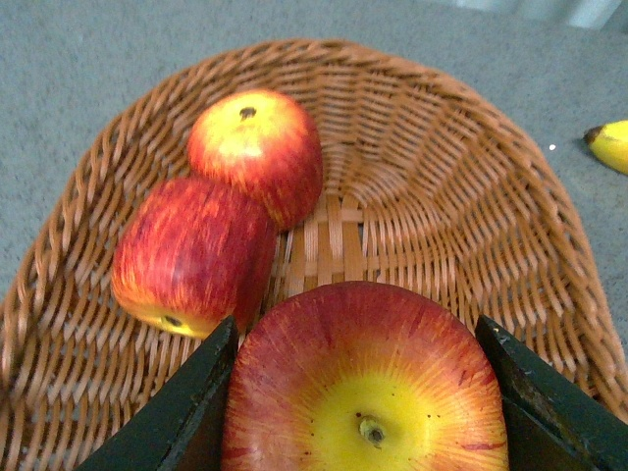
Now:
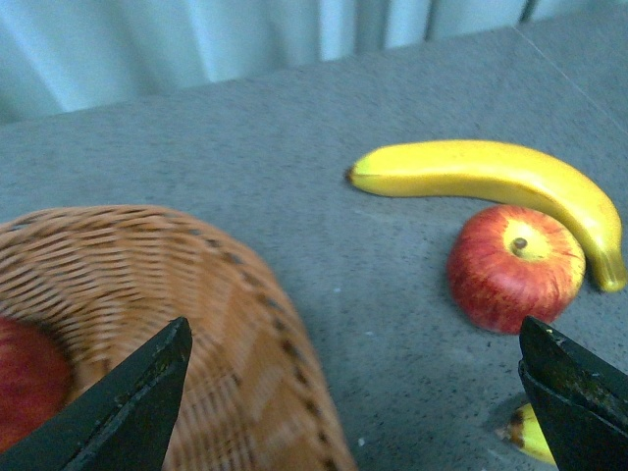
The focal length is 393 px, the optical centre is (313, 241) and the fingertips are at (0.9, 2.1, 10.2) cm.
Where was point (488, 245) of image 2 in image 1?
out of view
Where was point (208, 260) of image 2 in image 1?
[488, 140]
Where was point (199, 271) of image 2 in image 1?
[465, 149]
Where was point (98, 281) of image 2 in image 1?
[353, 126]
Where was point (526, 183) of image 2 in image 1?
out of view
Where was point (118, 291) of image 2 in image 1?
[361, 144]
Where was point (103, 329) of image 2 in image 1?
[339, 171]
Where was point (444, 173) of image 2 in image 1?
out of view
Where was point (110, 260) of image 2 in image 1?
[377, 110]
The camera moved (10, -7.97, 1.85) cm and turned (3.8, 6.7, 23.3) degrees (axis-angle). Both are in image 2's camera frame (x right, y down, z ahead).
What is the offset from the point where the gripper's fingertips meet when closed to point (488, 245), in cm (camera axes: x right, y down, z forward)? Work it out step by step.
Match in image 1: out of view, so can't triangulate
Estimated depth ≈ 20.6 cm
Right of the camera = (x − centre x) × depth / focal length = (488 − 313) × 20.6 / 393 = 9.2 cm
Down from the camera = (y − centre y) × depth / focal length = (245 − 241) × 20.6 / 393 = 0.2 cm
Offset = (right, down, depth) − fingertips = (9.2, 0.2, 20.6) − (0.9, 2.1, 10.2) = (8.3, -1.9, 10.4) cm
Between the fingers? no
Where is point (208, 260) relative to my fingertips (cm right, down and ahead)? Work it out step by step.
Match in image 1: (488, 140)
Lens distortion: small
Corrected for the turn = (488, 140) rotated by (-3.8, -6.7, -23.3) degrees = (389, 122)
Parallax in x = 389 − 208 = 181 px
Pixels from centre = 389 − 313 = 76 px
Depth = (focal length × move right − pixels from centre × move ahead) / parallax = (393 × 10 − 76 × 1.85) / 181 = (3930 − 140.6) / 181 = 3789.4 / 181 = 20.9 cm
Right of the camera = (x − centre x) × depth / focal length = (208 − 313) × 20.9 / 393 = -5.6 cm
Down from the camera = (y − centre y) × depth / focal length = (260 − 241) × 20.9 / 393 = 1.0 cm
Offset = (right, down, depth) − fingertips = (-5.6, 1.0, 20.9) − (0.9, 2.1, 10.2) = (-6.5, -1.1, 10.7) cm
Between the fingers? no
